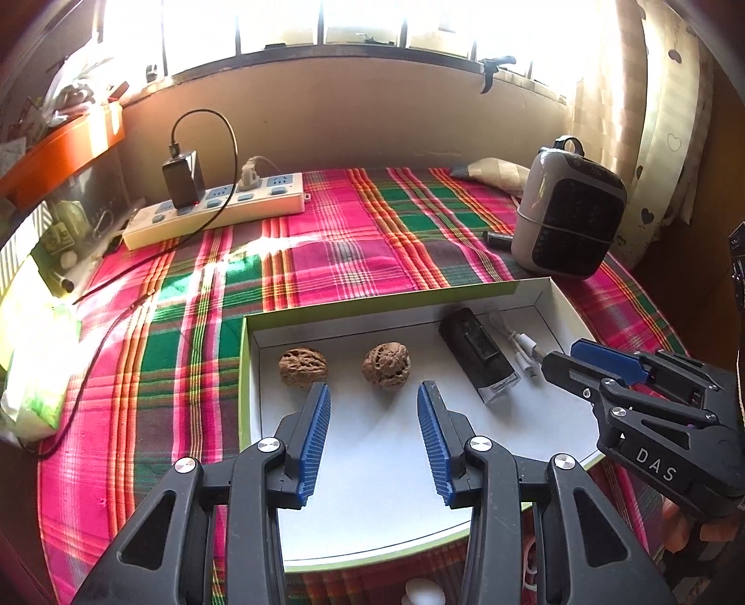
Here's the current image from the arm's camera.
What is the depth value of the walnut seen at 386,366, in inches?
6.3 in
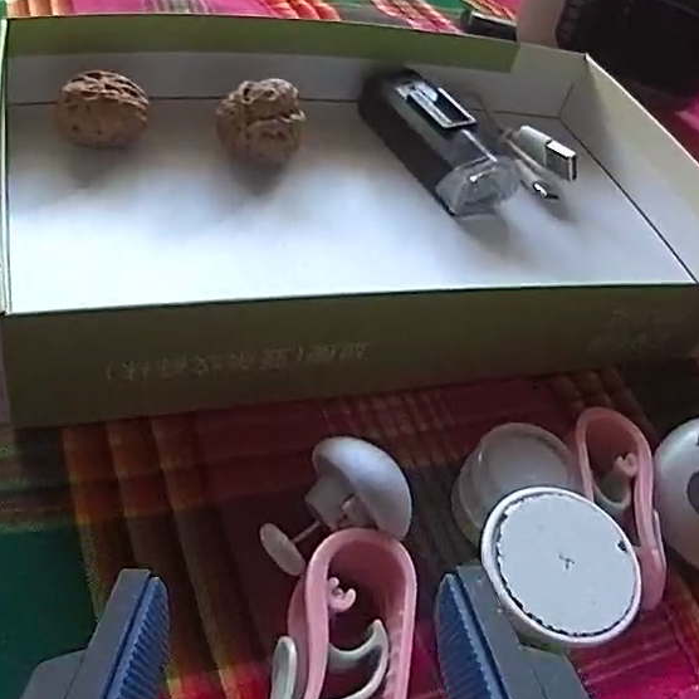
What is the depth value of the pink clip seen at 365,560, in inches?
5.8 in
